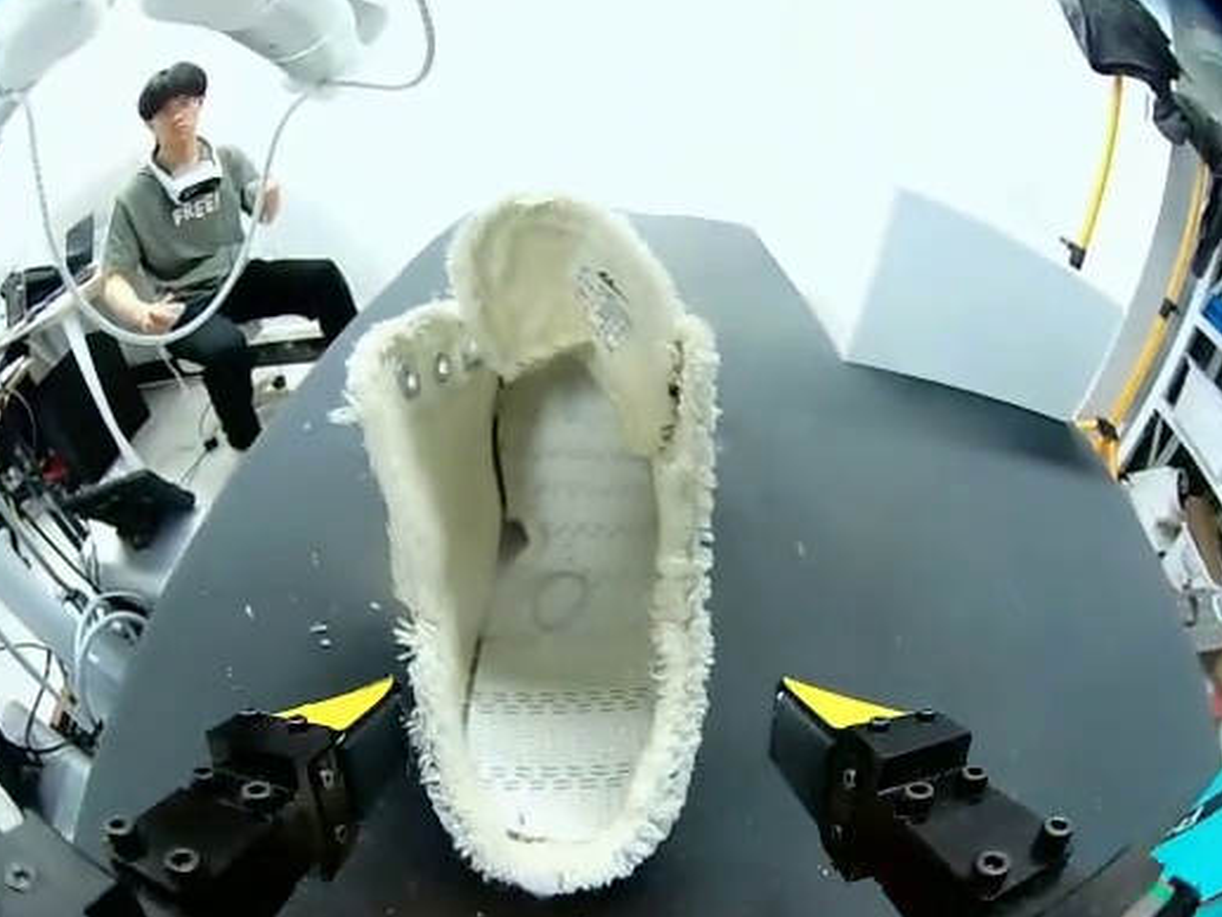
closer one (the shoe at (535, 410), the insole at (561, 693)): insole
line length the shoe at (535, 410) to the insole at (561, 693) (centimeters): 10
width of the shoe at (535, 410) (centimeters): 8
